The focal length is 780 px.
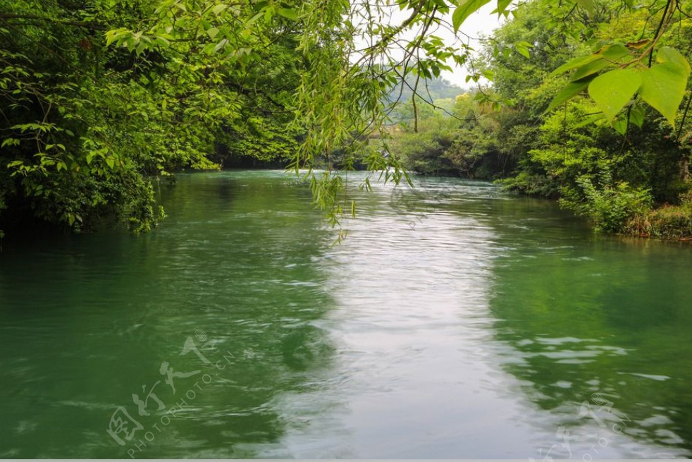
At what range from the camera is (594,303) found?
6.70 m

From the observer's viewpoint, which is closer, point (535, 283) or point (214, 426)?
point (214, 426)

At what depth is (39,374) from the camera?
450cm

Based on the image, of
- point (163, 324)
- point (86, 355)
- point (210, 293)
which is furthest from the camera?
point (210, 293)

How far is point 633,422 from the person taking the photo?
156 inches

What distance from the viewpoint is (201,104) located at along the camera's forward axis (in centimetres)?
660

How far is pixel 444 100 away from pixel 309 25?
167 inches

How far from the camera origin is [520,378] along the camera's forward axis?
4.64m

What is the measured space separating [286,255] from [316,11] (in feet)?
23.6

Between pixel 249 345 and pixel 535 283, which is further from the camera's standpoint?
pixel 535 283

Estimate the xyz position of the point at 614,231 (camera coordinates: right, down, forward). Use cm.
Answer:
(298, 1, 879)

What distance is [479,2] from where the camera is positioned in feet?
2.30

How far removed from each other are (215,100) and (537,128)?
296cm

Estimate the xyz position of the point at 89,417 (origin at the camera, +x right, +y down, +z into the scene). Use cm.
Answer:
(-129, 93, 391)

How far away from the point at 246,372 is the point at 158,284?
270 centimetres

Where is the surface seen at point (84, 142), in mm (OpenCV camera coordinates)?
(-1655, -558, 4911)

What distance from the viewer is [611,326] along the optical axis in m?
5.96

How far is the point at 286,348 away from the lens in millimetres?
5281

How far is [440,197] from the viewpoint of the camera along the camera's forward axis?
8.56 metres

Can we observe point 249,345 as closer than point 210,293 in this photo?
Yes

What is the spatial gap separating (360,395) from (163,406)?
42.4 inches

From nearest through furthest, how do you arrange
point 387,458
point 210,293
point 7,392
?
point 387,458, point 7,392, point 210,293

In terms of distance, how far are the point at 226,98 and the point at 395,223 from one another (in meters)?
5.19
